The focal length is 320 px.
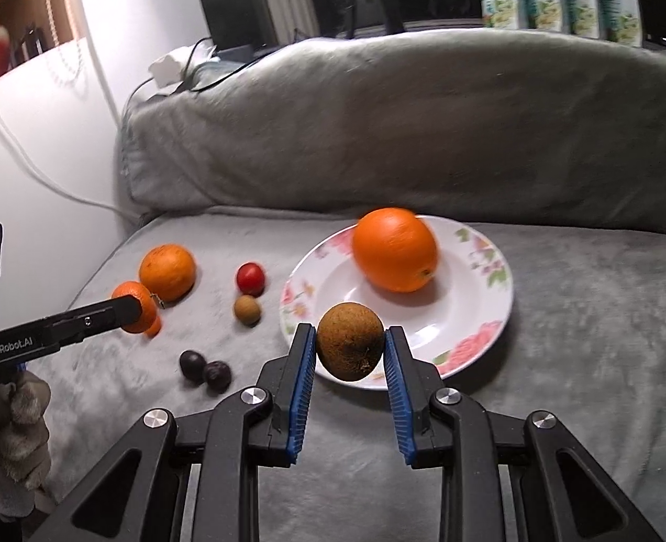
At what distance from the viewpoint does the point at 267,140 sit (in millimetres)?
345

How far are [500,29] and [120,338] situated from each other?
1.670 feet

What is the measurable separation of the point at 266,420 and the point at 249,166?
0.362 meters

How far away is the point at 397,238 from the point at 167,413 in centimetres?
19.8

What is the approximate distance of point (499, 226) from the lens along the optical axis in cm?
30.2

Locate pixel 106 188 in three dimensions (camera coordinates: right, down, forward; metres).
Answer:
(-0.410, -0.140, 0.461)

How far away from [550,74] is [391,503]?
13.51 inches

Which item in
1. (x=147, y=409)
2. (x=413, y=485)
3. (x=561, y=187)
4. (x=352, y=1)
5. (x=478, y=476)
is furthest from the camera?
(x=352, y=1)

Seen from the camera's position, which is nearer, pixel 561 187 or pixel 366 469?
pixel 366 469

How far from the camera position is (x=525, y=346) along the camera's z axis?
20.1 centimetres

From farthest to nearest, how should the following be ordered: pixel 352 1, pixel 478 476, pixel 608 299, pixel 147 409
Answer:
pixel 352 1
pixel 147 409
pixel 608 299
pixel 478 476

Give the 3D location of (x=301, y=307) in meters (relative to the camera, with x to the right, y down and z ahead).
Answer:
(-0.025, 0.030, 0.259)

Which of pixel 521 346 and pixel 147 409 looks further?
pixel 147 409

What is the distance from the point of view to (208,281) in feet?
1.165

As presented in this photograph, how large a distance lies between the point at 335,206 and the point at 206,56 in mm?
308

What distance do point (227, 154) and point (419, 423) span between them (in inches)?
15.44

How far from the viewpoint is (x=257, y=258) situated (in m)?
0.363

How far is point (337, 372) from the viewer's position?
11.8 centimetres

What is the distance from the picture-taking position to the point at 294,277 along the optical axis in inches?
10.90

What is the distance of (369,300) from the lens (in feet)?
0.900

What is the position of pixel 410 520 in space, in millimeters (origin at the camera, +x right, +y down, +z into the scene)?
(41, 141, 137)

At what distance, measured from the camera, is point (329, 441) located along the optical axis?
190 millimetres

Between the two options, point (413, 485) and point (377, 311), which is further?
point (377, 311)
